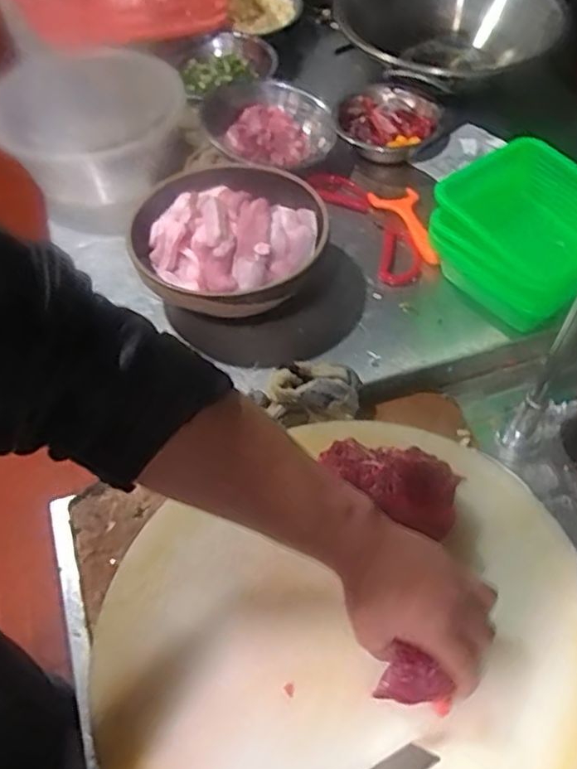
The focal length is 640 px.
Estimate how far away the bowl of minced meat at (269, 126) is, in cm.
88.1
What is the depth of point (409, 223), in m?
0.792
